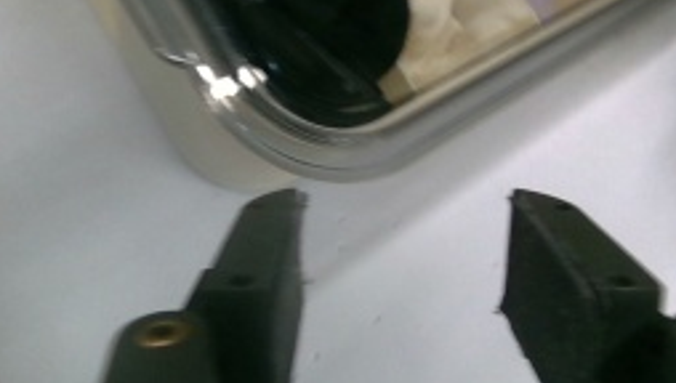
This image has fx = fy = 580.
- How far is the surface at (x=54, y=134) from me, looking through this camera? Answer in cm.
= 17.1
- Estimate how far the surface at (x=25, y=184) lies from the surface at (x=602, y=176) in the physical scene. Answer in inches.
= 8.8
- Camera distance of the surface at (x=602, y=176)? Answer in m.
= 0.253
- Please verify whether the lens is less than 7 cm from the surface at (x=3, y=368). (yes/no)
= No
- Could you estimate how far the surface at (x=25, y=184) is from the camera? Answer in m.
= 0.165
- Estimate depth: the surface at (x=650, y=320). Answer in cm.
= 7.1
